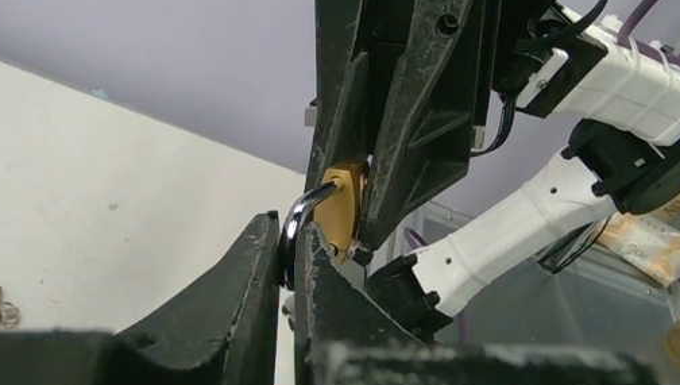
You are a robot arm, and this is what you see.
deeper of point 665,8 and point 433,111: point 665,8
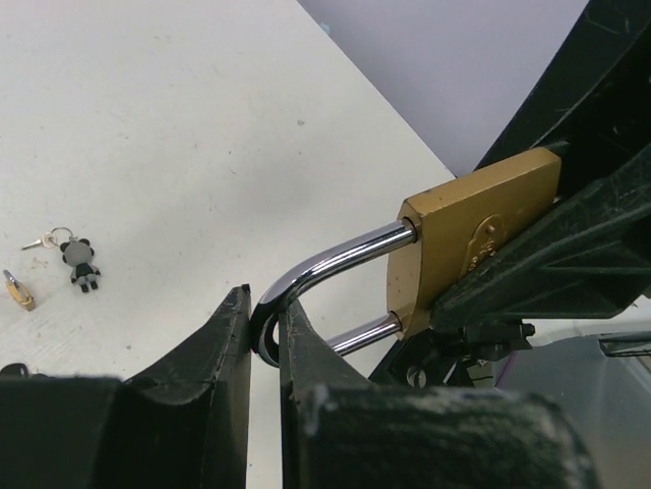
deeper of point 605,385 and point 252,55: point 605,385
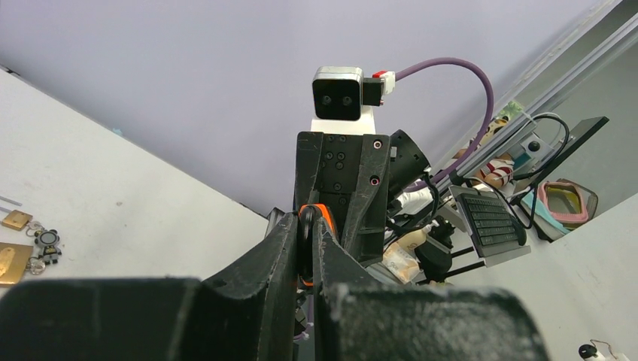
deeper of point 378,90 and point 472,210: point 472,210
